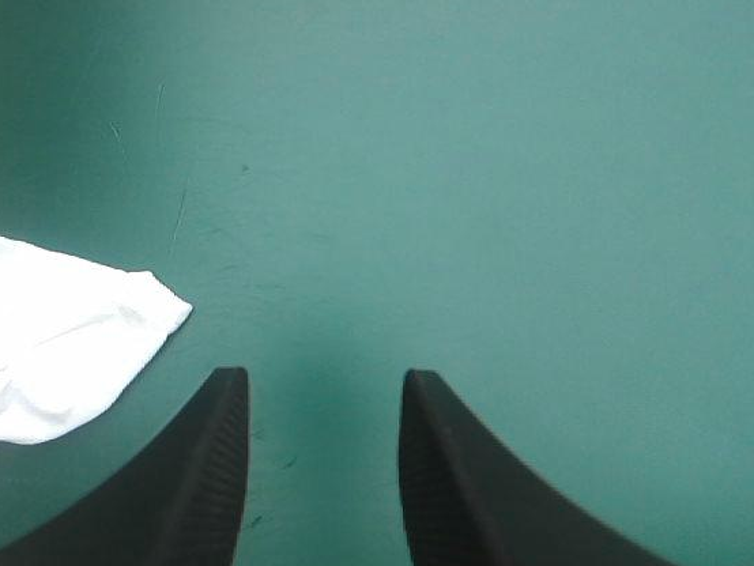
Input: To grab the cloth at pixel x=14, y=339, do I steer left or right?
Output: I'm going with left.
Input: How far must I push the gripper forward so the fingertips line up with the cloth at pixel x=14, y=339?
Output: Roughly 20.3 centimeters.
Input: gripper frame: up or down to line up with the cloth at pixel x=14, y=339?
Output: Shift down.
